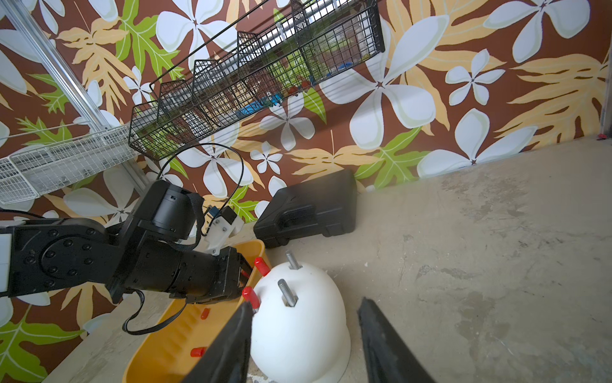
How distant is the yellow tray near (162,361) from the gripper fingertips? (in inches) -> 14.8 in
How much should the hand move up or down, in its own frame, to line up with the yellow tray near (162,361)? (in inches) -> 10.9 in down
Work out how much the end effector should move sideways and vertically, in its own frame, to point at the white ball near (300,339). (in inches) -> 0.2 in left, then 4.7 in down
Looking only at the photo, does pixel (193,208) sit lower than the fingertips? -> no
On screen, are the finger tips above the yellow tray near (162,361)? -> yes
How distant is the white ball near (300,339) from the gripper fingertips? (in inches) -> 5.3 in
